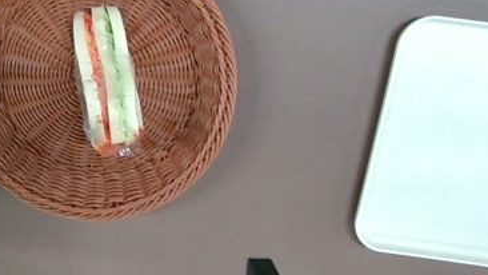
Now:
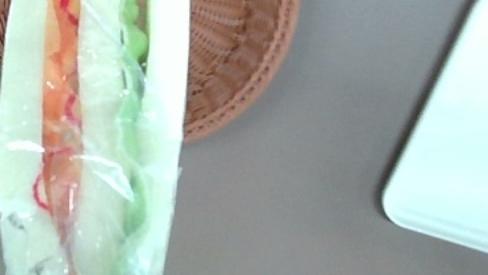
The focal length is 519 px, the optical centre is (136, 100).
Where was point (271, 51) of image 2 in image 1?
[220, 113]
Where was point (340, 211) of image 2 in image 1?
[319, 245]
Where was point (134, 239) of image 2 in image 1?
moved
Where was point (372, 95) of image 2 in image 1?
[325, 134]
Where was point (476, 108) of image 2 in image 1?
[421, 132]
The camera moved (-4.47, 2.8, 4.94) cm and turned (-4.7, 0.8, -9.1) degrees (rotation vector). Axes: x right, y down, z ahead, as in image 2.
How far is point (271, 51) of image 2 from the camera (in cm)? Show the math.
In image 1: (220, 113)
Lens distortion: small
With the camera's turn undone = (220, 113) rotated by (4.7, -0.8, 9.1) degrees = (213, 83)
Shift in x = 213 - 271 = -58 px
Pixels from centre = 213 - 136 = 77 px
Depth = (focal length * move right - pixels from centre * move ahead) / shift = (519 * (-4.47) - 77 * 4.94) / (-58) = (-2319.93 - 380.38) / (-58) = -2700.31 / (-58) = 46.6 cm
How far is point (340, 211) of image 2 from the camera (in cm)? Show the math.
In image 1: (319, 245)
Lens distortion: small
With the camera's turn undone = (319, 245) rotated by (4.7, -0.8, 9.1) degrees = (286, 225)
Shift in x = 286 - 340 = -54 px
Pixels from centre = 286 - 136 = 150 px
Depth = (focal length * move right - pixels from centre * move ahead) / shift = (519 * (-4.47) - 150 * 4.94) / (-54) = (-2319.93 - 741) / (-54) = -3060.93 / (-54) = 56.7 cm
